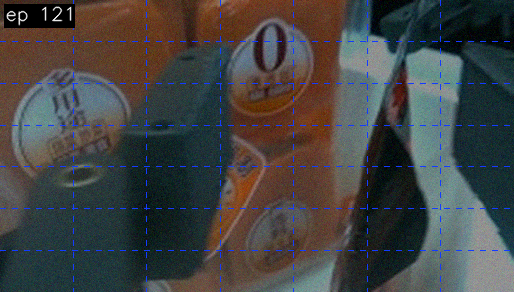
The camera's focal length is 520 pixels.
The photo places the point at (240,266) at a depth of 225mm.
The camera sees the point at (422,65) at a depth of 386mm.
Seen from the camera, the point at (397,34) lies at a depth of 238mm.
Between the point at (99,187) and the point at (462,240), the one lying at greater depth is the point at (462,240).
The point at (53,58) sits 150mm from the camera.
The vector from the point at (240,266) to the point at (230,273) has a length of 5mm.
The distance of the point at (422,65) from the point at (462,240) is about 227mm.
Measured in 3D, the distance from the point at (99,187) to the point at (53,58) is 87mm.
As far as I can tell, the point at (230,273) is 224mm from the camera.
